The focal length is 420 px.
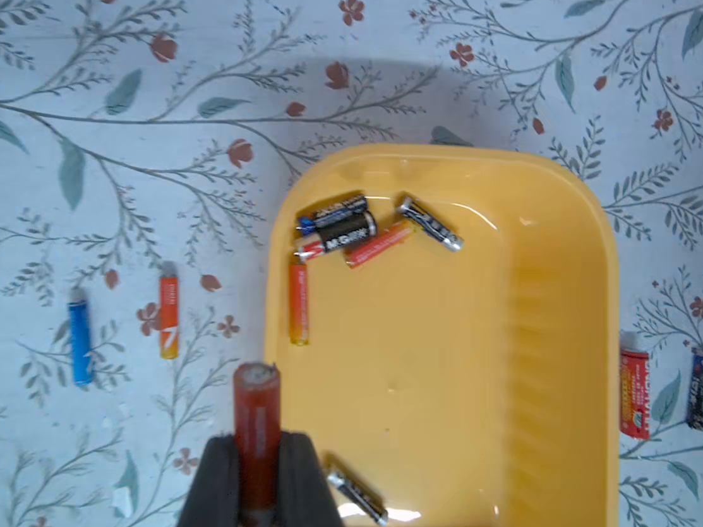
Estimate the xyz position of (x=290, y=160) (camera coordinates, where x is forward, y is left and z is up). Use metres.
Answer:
(0.244, 0.037, 0.057)

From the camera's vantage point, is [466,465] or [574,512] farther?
[466,465]

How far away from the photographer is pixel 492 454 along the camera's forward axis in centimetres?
28.0

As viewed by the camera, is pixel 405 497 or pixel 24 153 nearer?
pixel 24 153

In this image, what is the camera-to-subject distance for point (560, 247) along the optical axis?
24.1 cm

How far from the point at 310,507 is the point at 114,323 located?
7.85 inches

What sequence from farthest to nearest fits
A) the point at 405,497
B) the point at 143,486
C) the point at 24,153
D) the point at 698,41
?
the point at 698,41, the point at 405,497, the point at 143,486, the point at 24,153

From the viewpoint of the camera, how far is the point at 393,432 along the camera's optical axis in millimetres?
264

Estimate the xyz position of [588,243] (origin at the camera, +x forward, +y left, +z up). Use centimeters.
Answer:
(22.3, -10.8, 1.1)

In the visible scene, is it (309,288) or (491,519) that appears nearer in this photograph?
(309,288)

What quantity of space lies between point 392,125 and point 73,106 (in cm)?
18.7

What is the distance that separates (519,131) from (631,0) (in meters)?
0.109

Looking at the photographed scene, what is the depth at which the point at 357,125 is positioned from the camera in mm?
252

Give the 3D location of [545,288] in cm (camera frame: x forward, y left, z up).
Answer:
(25.5, -10.1, -1.1)

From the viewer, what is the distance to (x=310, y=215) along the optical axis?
246mm

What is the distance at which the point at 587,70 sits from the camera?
28.5cm

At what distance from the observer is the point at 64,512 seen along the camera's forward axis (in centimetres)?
22.5

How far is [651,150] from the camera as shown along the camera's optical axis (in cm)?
29.8

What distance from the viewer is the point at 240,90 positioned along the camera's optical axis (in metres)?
0.234

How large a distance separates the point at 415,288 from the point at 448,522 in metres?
0.127

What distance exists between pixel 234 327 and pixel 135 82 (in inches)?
5.71

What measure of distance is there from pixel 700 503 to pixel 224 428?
0.291 metres

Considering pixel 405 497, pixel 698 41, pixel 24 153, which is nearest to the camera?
pixel 24 153
